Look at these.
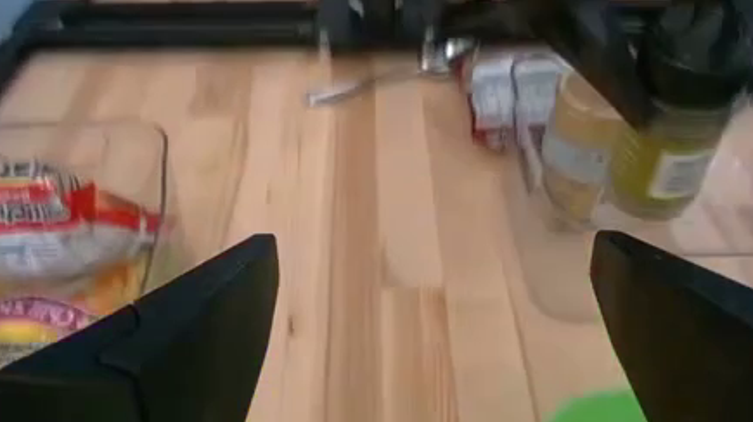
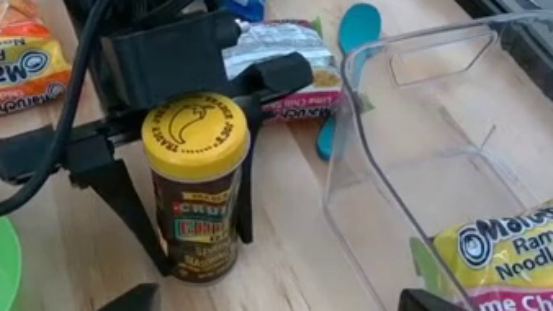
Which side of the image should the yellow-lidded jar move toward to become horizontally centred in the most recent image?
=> Right.
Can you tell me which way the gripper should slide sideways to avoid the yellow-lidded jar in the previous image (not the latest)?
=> Left.
